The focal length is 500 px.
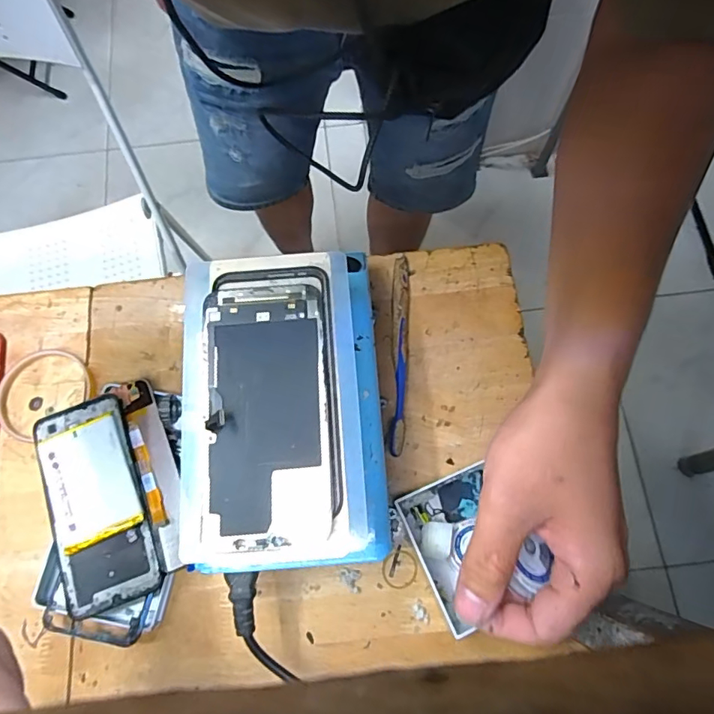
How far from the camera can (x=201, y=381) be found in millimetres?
312

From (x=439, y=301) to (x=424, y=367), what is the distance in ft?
0.215

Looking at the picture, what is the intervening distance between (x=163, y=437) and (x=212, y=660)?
0.176 meters

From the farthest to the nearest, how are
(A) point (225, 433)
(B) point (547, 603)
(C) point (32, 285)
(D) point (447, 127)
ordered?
(C) point (32, 285) → (D) point (447, 127) → (A) point (225, 433) → (B) point (547, 603)

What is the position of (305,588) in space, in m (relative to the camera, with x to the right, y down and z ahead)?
(-0.041, 0.184, 0.400)

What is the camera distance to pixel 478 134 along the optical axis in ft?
2.269

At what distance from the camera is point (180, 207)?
1284 millimetres

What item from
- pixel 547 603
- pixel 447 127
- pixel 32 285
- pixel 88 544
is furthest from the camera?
pixel 32 285

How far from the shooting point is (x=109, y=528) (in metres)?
0.389

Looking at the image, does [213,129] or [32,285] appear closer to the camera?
[213,129]

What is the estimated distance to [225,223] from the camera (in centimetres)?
128.8

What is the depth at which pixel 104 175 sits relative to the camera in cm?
131.8

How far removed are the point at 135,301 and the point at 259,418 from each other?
0.249 meters

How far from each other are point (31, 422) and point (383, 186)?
0.571 m

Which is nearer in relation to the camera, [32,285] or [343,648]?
[343,648]

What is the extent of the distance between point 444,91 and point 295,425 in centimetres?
27.3

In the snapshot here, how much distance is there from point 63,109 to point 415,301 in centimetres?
140.3

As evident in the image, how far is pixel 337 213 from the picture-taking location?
1223 millimetres

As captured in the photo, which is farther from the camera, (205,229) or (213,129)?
(205,229)

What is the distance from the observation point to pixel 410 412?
17.33 inches

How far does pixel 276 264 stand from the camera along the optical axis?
0.336 m

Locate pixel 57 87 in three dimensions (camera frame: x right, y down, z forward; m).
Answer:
(-0.815, -0.734, 1.370)

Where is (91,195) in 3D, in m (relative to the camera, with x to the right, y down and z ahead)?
(-0.698, -0.424, 1.321)
